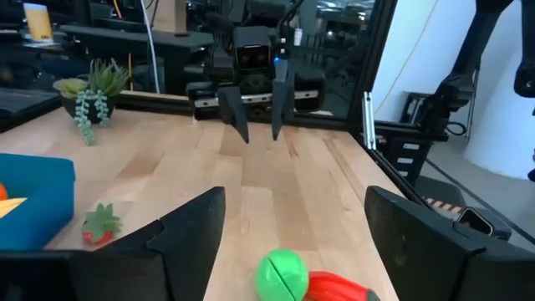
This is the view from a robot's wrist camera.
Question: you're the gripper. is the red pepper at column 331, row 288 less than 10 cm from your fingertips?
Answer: no

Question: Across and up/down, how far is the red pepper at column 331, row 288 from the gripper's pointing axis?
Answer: 4.5 cm right, 14.3 cm down

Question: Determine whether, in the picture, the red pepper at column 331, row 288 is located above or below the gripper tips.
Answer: below

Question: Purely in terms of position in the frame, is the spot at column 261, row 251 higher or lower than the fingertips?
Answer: lower

